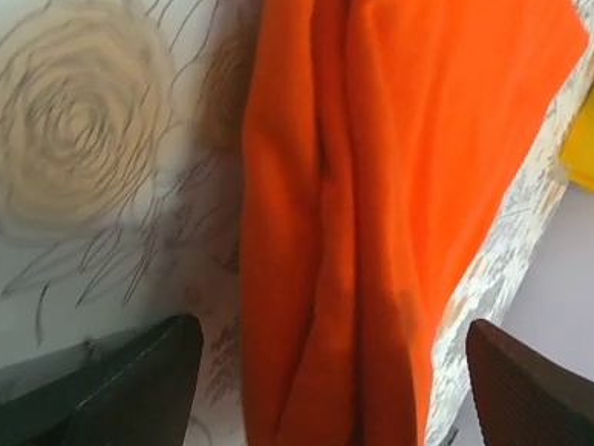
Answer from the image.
[request] Can you tell me which is farther away, the folded orange cloth @ (375, 192) or point (489, 16)?
1: point (489, 16)
2: the folded orange cloth @ (375, 192)
[reply] 1
[request] What is the distance between the camera and point (544, 414)?
1: 6.1 centimetres
2: 9.0 centimetres
3: 4.1 centimetres
[reply] 2
[request] From where this photo was taken, how far away is point (541, 262)?
1: 135.9 centimetres
2: 76.4 centimetres
3: 241.9 centimetres
[reply] 2
